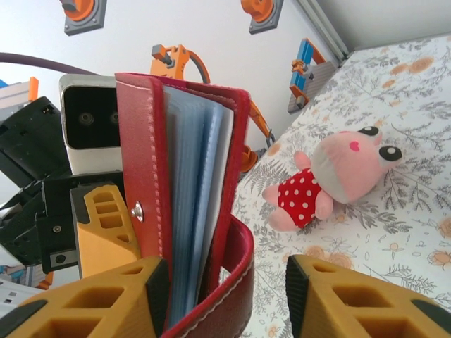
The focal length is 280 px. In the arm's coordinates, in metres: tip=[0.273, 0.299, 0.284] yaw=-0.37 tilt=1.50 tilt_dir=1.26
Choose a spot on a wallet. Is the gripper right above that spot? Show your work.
Wallet: at (180, 198)
Where the gripper would land: (227, 269)
Gap right in the image ≈ 0.006 m (measured in the arm's xy plane; from this camera angle, the point appears left of the landing spot)
Gap up in the image ≈ 0.008 m
Image right, in the arm's axes = (cos(yaw), sin(yaw)) = (cos(-0.37), sin(-0.37)) = (0.932, -0.362)
Image up, in the arm's axes = (-sin(yaw), cos(yaw)) = (0.362, 0.932)
Move = gap right × image right + gap up × image up = 0.006 × (0.932, -0.362) + 0.008 × (0.362, 0.932) = (0.008, 0.005) m
Goal = tip + move = (0.273, 0.299) + (0.008, 0.005) = (0.281, 0.304) m
Length of the move = √(0.008² + 0.005²) = 0.009 m
Lined up (within 0.02 m)? 0.009 < 0.02, so yes
